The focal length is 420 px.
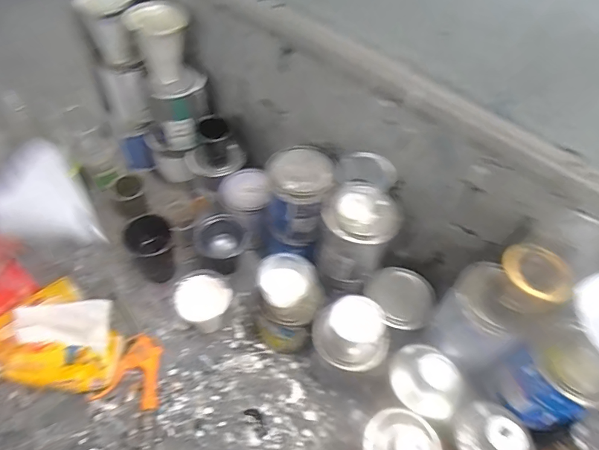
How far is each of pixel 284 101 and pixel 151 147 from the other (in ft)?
1.036

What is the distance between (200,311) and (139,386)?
173 millimetres

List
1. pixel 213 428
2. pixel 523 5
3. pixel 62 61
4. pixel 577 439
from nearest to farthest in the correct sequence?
pixel 523 5 → pixel 577 439 → pixel 213 428 → pixel 62 61

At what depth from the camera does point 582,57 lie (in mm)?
401

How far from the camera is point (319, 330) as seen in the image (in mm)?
663

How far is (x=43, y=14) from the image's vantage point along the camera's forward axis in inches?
27.43

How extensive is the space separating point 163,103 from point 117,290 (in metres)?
0.360

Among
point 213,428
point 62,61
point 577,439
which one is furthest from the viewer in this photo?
point 62,61

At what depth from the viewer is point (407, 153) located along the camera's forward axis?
605mm

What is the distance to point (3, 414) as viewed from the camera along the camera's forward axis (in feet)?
2.230

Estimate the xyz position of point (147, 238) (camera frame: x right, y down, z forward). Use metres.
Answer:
(-0.282, 0.024, 0.782)

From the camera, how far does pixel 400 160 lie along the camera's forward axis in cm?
61.4

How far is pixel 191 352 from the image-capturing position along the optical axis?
75.8 cm

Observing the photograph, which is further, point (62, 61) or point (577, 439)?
point (62, 61)

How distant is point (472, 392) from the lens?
61.0 centimetres

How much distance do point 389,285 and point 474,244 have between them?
15.2 cm

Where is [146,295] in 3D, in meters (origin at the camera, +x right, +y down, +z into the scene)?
(-0.297, 0.137, 0.821)

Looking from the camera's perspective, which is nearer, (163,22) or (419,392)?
(419,392)

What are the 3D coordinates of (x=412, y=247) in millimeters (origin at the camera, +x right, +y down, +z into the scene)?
(196, 39, 736)

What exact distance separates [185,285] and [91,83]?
1.495ft

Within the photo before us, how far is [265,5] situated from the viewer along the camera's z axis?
0.596 m

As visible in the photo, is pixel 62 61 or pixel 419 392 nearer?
pixel 419 392

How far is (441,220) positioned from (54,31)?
0.724m
